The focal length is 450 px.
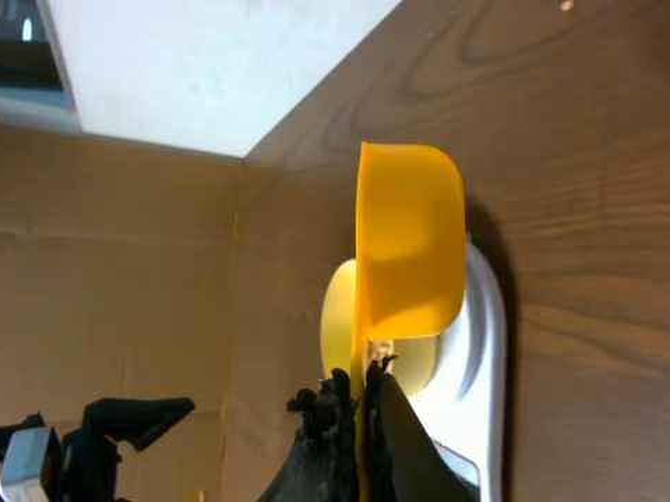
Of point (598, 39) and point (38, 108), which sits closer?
point (598, 39)

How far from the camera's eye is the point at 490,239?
1.103 ft

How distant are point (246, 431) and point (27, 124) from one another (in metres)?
0.762

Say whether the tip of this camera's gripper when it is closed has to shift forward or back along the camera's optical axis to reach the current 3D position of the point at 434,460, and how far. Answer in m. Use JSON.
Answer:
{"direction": "back", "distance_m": 0.033}

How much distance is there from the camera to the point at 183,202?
3.455 feet

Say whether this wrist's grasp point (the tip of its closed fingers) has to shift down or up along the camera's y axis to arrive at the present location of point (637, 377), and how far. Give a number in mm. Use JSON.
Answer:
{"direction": "down", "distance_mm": 32}

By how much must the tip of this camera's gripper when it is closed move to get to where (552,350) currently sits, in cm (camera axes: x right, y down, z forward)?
(13.5, 2.9, 18.6)

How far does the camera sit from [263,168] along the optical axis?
951 mm

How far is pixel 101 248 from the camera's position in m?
0.978

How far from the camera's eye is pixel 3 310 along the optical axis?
0.899 m

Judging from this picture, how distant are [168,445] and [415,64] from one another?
0.957 meters

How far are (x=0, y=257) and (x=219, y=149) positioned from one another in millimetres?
493

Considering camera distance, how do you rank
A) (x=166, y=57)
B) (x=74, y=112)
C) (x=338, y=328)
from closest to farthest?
(x=338, y=328), (x=166, y=57), (x=74, y=112)

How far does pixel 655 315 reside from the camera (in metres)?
0.226

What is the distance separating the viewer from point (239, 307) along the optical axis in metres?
1.038

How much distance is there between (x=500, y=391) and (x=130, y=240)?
90.6 cm

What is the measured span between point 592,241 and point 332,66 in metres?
0.483

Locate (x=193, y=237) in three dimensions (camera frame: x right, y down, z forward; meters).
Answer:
(-0.329, -0.031, 1.060)

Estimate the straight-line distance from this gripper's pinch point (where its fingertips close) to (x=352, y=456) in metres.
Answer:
0.028

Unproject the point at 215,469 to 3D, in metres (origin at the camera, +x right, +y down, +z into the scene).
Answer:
(-0.279, 0.512, 1.065)

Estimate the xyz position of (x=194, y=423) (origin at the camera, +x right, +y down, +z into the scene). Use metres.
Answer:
(-0.321, 0.395, 1.043)

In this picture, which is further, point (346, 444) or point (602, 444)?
point (602, 444)

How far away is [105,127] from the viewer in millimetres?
950

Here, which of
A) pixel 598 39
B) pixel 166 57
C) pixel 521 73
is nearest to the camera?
pixel 598 39

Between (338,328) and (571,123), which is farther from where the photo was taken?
(338,328)

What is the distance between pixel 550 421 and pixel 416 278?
8.88 inches

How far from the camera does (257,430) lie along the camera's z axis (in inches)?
32.90
